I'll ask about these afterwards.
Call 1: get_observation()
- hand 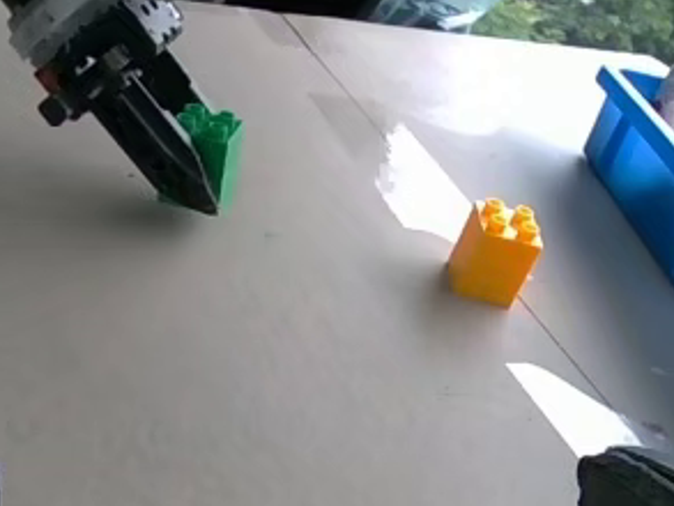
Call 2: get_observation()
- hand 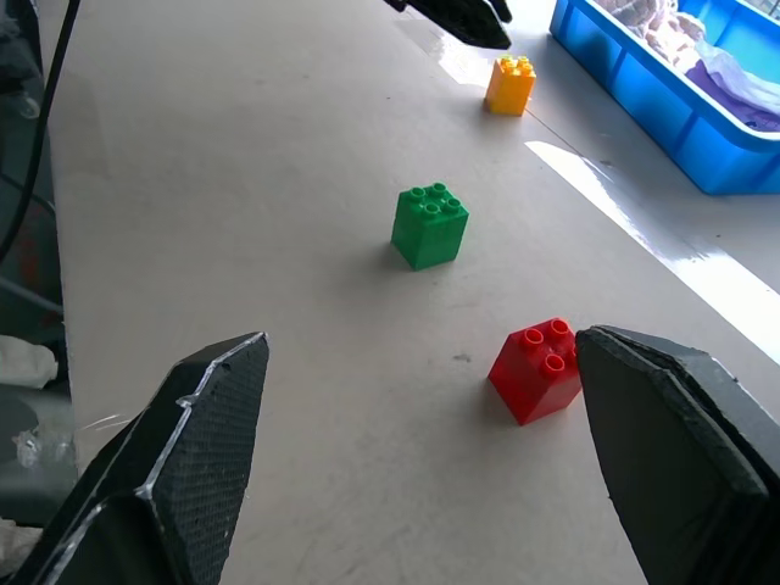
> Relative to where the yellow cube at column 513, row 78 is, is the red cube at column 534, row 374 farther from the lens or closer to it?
closer
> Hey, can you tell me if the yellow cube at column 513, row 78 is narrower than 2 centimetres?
no
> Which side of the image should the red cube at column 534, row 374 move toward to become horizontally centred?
left
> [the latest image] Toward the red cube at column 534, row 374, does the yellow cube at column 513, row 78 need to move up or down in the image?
down
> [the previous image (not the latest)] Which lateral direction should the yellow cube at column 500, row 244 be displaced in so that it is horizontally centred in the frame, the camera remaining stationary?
left
